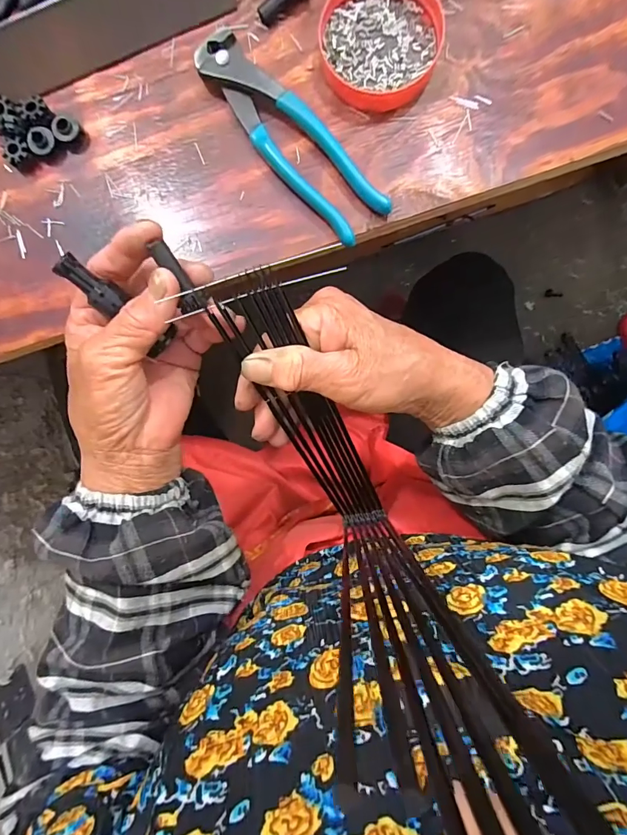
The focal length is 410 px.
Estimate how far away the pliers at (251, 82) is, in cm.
27.7
